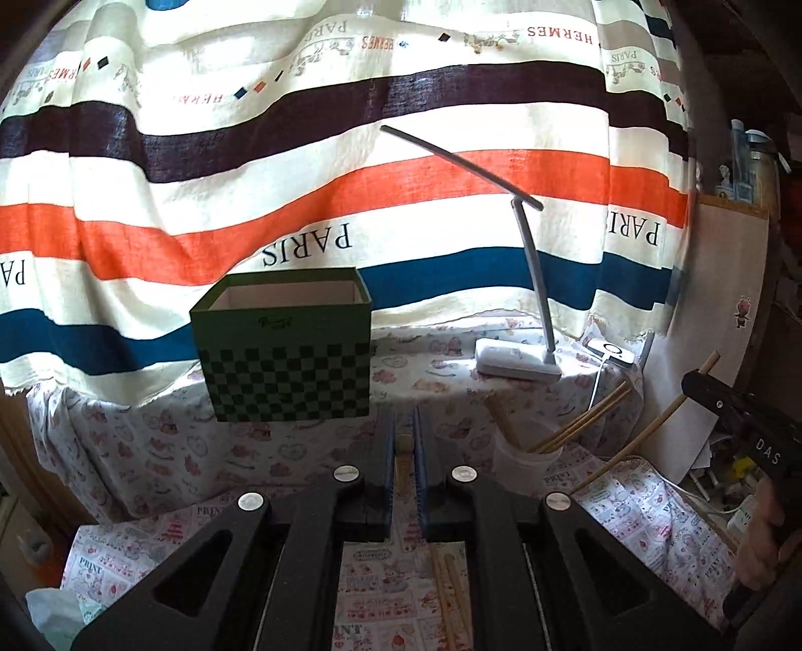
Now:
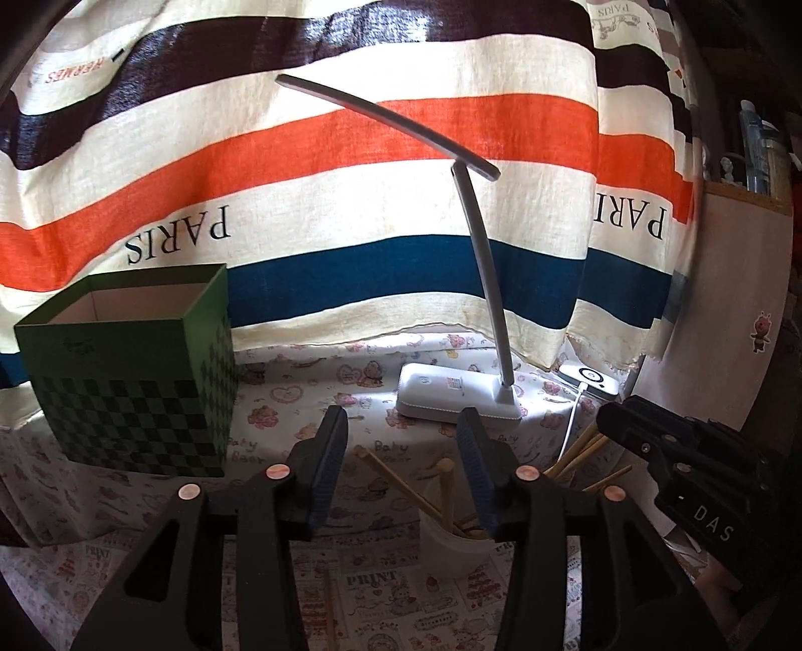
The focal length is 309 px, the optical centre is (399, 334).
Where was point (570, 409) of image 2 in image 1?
[596, 373]
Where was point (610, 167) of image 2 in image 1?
[619, 191]
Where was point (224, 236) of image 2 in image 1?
[347, 246]
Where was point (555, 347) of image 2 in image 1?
[582, 322]
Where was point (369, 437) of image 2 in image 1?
[461, 386]
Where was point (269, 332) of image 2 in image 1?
[382, 317]
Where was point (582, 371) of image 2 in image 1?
[605, 346]
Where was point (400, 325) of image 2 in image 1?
[474, 311]
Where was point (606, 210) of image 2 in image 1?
[617, 223]
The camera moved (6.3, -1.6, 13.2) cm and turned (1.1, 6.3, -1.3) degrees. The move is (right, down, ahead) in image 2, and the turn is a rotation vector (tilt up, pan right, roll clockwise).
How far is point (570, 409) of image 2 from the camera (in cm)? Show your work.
Match in image 1: (596, 373)
Lens distortion: too large to triangulate
Estimated depth ≈ 33.8 cm
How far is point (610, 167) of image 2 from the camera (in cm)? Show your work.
Match in image 1: (619, 191)
Lens distortion: too large to triangulate
Estimated depth ≈ 24.5 cm
